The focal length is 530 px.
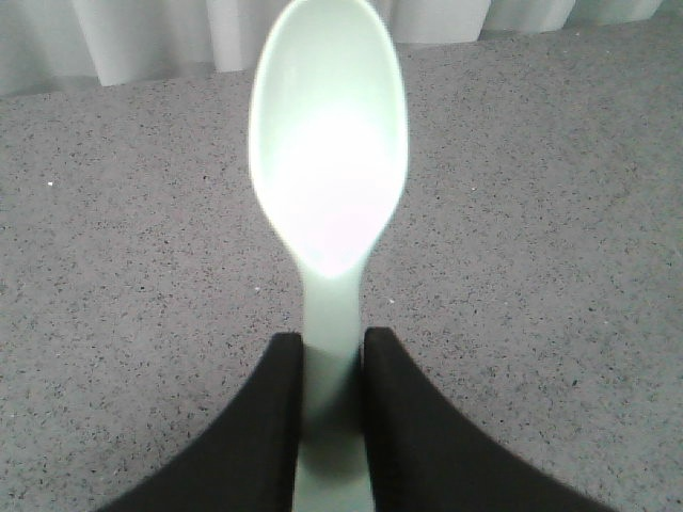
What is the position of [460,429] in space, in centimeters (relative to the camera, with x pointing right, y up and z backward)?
(1.9, -2.9, -7.9)

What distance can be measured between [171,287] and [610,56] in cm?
56.5

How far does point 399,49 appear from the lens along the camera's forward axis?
0.62 metres

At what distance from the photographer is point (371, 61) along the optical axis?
0.14 metres

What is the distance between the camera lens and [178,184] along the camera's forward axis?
0.49m

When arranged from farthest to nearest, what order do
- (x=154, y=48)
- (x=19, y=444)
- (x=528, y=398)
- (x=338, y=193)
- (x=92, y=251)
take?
(x=154, y=48)
(x=92, y=251)
(x=528, y=398)
(x=19, y=444)
(x=338, y=193)

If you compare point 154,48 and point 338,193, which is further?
point 154,48

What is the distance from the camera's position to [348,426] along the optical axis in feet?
0.38

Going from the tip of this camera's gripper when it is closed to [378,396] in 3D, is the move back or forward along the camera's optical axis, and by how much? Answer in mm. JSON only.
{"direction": "back", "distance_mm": 24}

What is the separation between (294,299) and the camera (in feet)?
1.44

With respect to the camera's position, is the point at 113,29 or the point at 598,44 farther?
the point at 598,44

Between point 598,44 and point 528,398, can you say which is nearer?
point 528,398

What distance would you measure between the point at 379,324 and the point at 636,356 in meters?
0.21

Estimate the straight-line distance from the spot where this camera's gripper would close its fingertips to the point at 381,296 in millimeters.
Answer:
329

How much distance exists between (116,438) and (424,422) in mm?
355

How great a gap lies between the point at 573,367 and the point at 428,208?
18.0 cm

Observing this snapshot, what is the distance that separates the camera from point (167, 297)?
1.417 ft

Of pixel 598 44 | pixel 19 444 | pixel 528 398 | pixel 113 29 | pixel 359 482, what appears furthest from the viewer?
pixel 598 44

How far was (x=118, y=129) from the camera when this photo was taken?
0.52m

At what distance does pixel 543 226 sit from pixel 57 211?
17.27 inches

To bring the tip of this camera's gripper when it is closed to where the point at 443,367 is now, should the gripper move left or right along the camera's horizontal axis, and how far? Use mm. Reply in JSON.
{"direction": "right", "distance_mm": 90}

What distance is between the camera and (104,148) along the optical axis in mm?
508

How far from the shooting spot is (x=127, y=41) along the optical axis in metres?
0.54

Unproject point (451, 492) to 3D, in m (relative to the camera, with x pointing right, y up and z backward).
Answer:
(0.014, -0.030, -0.062)

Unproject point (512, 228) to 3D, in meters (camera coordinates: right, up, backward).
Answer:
(0.170, 0.005, -0.491)

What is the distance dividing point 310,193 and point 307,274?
28mm

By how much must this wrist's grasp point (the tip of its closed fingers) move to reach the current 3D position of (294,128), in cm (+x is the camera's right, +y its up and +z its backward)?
(-0.9, 5.9, -2.1)
